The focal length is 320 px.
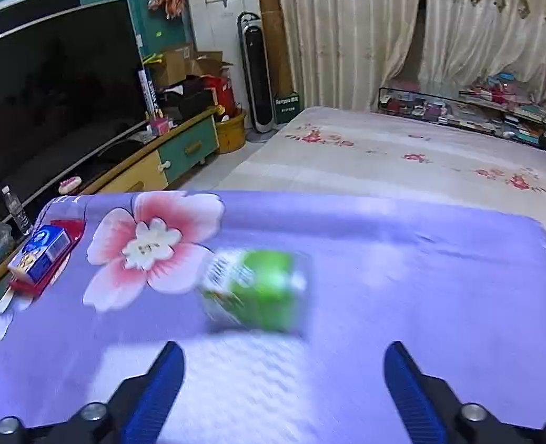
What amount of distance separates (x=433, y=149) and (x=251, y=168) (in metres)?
0.992

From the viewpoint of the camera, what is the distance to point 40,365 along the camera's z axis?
0.211m

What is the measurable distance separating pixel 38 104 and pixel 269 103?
5.208ft

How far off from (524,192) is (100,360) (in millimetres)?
1703

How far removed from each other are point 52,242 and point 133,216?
4.12 inches

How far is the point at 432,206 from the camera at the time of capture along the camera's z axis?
27.4 centimetres

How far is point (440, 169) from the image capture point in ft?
4.662

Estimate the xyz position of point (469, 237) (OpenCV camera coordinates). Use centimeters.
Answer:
(17.2, 0.9, 24.7)

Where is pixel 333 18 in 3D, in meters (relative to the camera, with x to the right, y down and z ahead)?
(0.454, -1.627, 2.169)

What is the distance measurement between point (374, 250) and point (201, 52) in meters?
2.225

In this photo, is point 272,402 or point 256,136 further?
point 256,136

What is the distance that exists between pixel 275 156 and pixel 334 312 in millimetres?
1516

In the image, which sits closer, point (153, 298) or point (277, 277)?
point (277, 277)

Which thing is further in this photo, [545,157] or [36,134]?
[545,157]

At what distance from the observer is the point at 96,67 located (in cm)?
145.8

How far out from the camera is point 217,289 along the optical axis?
0.659ft

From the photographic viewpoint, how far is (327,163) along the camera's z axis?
1.557m

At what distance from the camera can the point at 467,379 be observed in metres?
0.163

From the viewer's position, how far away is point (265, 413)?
0.513ft

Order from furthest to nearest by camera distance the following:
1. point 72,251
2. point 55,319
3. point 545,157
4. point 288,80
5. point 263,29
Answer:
point 288,80 > point 263,29 > point 545,157 > point 72,251 > point 55,319

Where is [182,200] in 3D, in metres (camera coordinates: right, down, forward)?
(-0.096, -0.024, 0.333)

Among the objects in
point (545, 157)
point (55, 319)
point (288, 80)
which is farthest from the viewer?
point (288, 80)

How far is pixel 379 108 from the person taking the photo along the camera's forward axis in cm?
218.9
